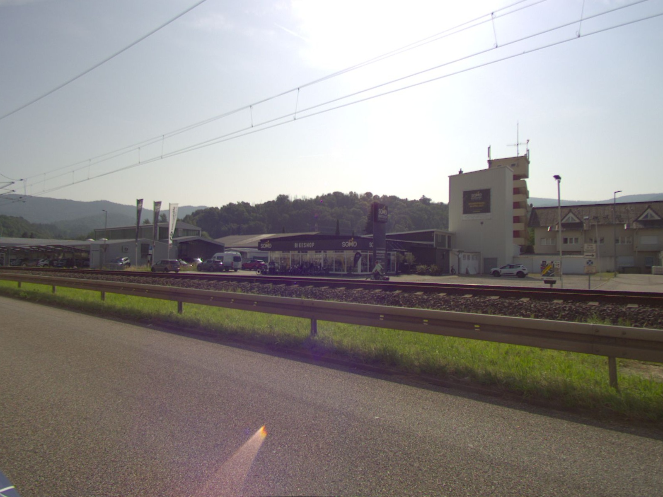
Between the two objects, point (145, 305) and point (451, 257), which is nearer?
point (145, 305)

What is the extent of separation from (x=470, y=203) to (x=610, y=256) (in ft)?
74.1

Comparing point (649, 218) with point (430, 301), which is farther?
point (649, 218)

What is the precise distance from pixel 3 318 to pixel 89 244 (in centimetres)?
7219

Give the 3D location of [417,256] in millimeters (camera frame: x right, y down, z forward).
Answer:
(10342, 889, 51230)

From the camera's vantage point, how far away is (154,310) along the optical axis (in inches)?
387

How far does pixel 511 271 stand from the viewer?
50.0 m

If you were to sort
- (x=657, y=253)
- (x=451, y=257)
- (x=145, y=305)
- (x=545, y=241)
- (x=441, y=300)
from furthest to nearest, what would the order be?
(x=545, y=241)
(x=657, y=253)
(x=451, y=257)
(x=145, y=305)
(x=441, y=300)

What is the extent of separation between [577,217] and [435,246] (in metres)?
33.0

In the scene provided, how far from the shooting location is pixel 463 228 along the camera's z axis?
61.9 m

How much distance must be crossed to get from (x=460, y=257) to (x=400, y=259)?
13.0 m

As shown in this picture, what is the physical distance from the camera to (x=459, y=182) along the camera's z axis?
62383 millimetres

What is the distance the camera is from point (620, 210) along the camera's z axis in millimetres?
73622

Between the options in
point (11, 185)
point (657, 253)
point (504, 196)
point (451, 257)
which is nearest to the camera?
point (11, 185)

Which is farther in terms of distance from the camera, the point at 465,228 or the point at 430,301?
the point at 465,228

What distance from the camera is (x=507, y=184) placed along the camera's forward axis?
59634 mm

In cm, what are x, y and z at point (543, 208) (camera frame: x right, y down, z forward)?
(3987, -743, 8166)

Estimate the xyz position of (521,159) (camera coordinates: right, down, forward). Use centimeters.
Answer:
(3608, -1653, 8175)

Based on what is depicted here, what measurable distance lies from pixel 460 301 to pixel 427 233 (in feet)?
161

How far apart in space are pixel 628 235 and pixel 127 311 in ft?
265

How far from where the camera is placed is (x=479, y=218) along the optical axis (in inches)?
2383

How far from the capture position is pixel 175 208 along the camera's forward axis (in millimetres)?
54252

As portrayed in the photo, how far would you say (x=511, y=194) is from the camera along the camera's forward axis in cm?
6126
